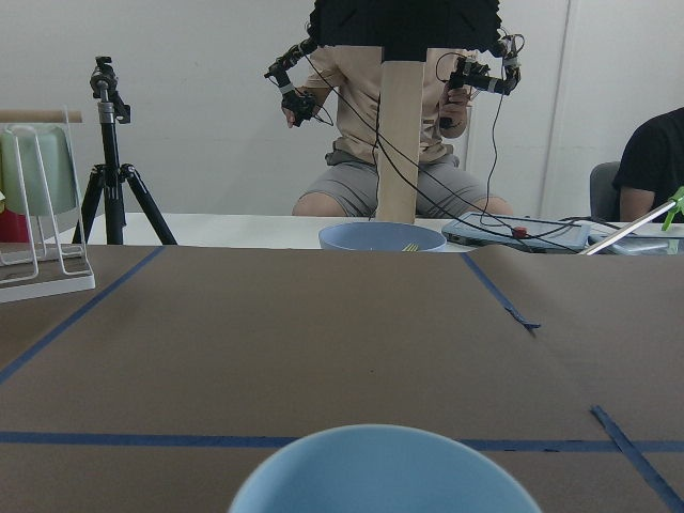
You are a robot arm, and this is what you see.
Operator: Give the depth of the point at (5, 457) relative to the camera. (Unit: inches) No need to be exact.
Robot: around 11 inches
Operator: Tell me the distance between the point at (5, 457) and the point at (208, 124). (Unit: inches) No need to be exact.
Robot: around 88 inches
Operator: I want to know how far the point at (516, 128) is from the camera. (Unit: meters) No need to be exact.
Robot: around 2.45 meters
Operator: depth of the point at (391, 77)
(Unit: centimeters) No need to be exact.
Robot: around 116 centimeters
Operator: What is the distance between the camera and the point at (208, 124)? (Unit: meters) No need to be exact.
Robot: around 2.34 meters
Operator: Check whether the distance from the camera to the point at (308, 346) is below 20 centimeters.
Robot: no
